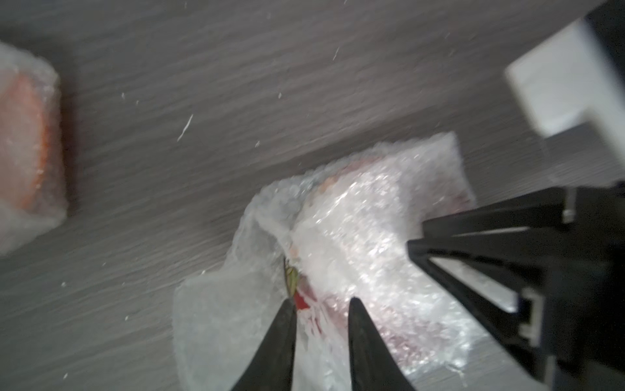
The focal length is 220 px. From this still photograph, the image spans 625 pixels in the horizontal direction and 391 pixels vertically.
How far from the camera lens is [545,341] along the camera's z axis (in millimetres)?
84

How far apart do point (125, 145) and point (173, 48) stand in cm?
8.4

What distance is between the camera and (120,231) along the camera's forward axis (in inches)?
7.03

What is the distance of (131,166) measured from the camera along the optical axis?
178 millimetres

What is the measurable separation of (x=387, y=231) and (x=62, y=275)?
261 mm

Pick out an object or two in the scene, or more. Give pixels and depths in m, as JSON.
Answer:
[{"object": "red plate", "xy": [301, 301], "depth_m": 0.154}]

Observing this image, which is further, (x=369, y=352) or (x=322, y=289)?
(x=322, y=289)

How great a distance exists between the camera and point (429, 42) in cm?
18.3

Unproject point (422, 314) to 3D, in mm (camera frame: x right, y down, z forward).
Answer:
(77, 83, 155)

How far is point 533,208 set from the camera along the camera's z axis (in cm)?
11.6

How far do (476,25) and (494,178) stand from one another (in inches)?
4.82

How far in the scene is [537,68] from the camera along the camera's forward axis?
78 mm

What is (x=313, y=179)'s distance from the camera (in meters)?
0.167

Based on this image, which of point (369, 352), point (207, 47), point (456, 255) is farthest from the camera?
point (207, 47)

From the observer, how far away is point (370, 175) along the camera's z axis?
0.503 feet

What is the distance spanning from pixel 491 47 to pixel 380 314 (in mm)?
224

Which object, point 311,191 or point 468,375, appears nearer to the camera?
point 311,191

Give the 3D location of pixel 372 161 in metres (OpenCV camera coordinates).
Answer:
(0.042, -0.020, 0.155)
